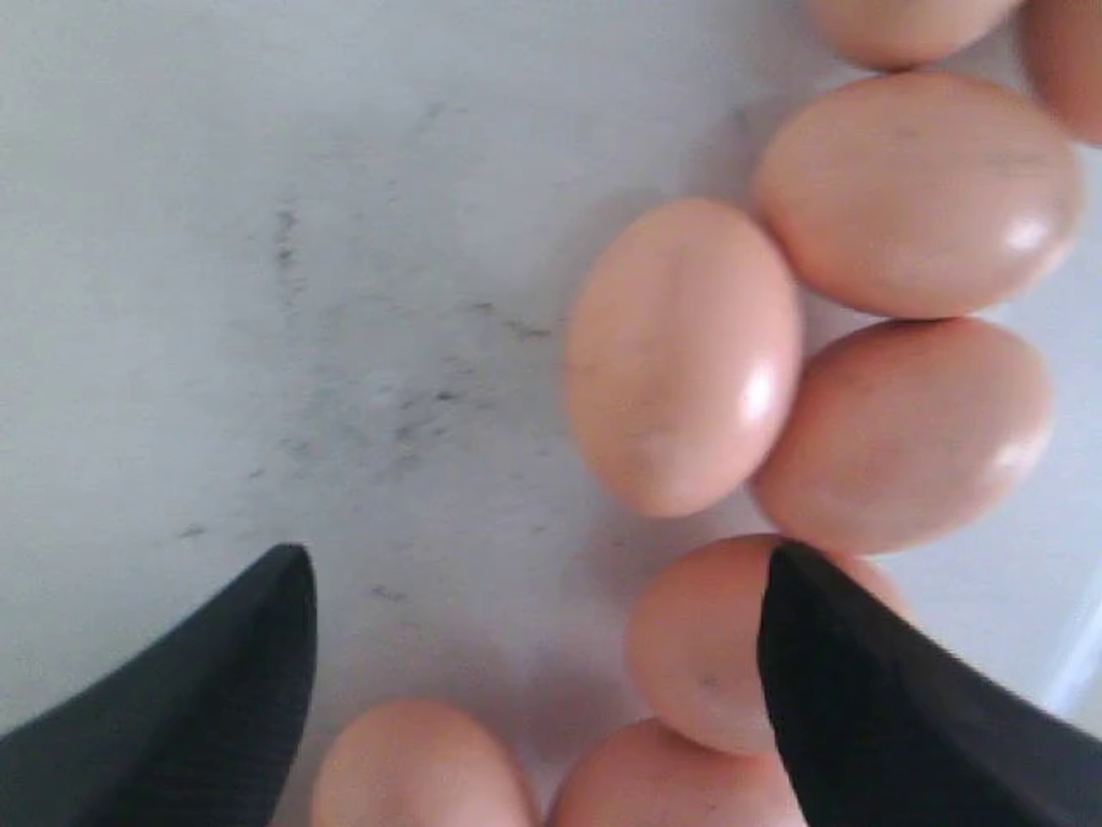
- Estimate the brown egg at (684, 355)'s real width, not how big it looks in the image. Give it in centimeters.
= 4.0
